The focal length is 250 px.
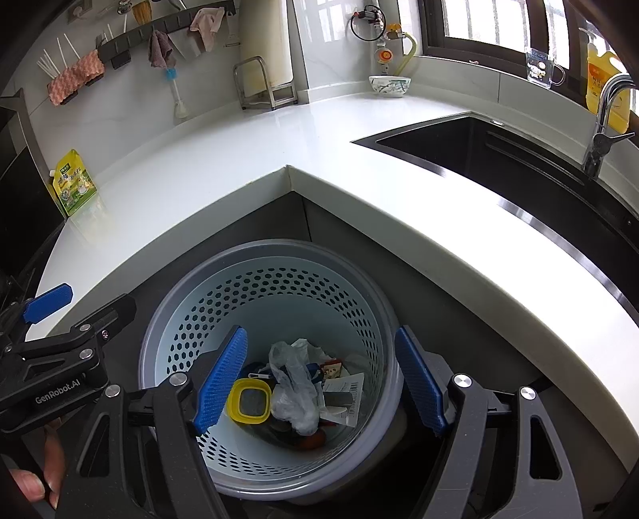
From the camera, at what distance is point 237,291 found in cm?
31.3

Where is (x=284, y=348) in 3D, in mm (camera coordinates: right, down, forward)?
(-57, 120, 373)

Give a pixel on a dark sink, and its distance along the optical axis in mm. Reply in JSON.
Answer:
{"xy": [499, 159], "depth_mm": 409}

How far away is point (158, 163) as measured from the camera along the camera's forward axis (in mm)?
420

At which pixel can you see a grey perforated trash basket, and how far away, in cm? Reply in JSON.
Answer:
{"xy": [279, 255], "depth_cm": 28.4}

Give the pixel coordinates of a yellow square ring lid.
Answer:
[248,407]

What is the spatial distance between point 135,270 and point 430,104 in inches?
26.90

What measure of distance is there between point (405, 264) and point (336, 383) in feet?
0.490

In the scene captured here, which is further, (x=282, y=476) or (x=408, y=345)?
(x=282, y=476)

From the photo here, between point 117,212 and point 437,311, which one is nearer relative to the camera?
point 437,311

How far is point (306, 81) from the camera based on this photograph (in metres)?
0.499

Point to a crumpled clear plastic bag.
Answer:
(295, 399)

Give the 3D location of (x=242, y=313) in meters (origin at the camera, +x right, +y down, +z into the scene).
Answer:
(-0.114, 0.060, 0.340)

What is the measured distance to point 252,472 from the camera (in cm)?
16.2

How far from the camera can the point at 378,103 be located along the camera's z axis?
472 mm

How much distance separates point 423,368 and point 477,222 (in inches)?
5.67

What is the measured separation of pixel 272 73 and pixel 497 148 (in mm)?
558

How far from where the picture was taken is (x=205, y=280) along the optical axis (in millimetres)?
276

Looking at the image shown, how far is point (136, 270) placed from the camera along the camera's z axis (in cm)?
21.4

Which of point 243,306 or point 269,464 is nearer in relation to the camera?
point 269,464

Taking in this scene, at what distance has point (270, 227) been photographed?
1.040 feet
